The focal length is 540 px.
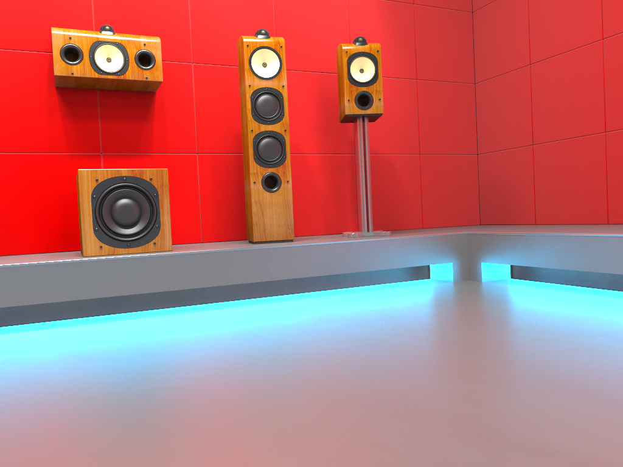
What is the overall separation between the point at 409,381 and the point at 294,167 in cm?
220

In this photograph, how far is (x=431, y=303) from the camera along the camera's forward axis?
7.11 ft

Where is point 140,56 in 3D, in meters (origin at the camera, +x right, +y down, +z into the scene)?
(-0.85, -0.88, 2.67)

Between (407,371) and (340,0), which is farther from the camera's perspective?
(340,0)

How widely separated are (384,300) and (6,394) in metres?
1.46

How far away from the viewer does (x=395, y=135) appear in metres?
3.55

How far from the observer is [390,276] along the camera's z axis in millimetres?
2849

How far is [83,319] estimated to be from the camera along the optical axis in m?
2.18

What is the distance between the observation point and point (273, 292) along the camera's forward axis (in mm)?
2576

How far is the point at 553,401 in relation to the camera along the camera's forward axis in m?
1.03

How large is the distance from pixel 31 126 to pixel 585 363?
260 cm

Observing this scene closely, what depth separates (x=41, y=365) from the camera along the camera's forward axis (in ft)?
4.89

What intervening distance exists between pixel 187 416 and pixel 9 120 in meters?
2.20

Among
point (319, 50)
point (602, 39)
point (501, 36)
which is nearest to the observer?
point (602, 39)

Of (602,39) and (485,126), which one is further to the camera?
(485,126)

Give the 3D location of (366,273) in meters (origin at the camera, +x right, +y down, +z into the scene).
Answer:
(0.28, 0.21, 2.79)

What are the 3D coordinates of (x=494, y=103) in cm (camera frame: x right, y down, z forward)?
(124, -88, 366)

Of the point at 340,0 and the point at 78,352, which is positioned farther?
the point at 340,0

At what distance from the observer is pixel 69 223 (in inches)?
108

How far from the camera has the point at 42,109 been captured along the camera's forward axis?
269 centimetres

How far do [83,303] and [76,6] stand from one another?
5.09 feet

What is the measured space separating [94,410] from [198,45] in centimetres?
237

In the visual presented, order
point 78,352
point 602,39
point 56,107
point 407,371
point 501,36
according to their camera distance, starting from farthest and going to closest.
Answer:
point 501,36 → point 602,39 → point 56,107 → point 78,352 → point 407,371
